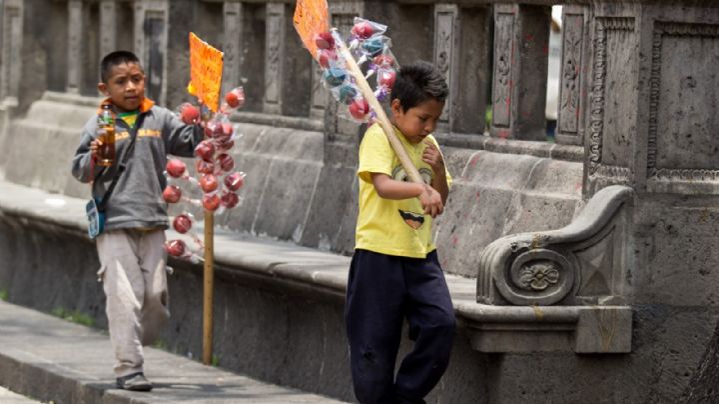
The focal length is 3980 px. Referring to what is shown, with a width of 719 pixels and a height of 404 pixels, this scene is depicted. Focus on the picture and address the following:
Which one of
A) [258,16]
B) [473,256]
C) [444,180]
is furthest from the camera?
[258,16]

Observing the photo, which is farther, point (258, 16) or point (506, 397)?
point (258, 16)

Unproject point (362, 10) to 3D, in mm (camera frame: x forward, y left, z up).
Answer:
(19581, -17, 941)

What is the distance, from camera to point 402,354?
683 inches

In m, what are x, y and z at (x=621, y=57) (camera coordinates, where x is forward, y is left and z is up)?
(15.90, -1.05, 0.58)

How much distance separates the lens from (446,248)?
18.1 metres

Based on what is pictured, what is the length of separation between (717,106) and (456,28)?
2.93 metres

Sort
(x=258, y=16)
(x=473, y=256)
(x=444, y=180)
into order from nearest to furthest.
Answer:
(x=444, y=180) → (x=473, y=256) → (x=258, y=16)

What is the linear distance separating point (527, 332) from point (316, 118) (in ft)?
20.5

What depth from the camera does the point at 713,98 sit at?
52.5 feet

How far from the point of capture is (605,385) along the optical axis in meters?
16.0

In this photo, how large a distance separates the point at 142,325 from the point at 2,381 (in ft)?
8.54

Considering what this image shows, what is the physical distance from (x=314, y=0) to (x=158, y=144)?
3.01 metres

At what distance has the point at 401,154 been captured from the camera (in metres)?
14.7

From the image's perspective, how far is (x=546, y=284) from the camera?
51.5 ft

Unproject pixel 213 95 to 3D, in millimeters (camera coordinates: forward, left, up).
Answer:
(18482, 679, 494)

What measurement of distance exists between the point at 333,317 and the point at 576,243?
276cm

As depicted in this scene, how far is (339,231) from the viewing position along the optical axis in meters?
20.0

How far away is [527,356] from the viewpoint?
1567 centimetres

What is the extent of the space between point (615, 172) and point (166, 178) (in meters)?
3.15

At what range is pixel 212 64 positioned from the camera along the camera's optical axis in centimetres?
1862

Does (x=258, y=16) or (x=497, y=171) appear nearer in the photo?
(x=497, y=171)

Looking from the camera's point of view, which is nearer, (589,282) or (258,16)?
(589,282)
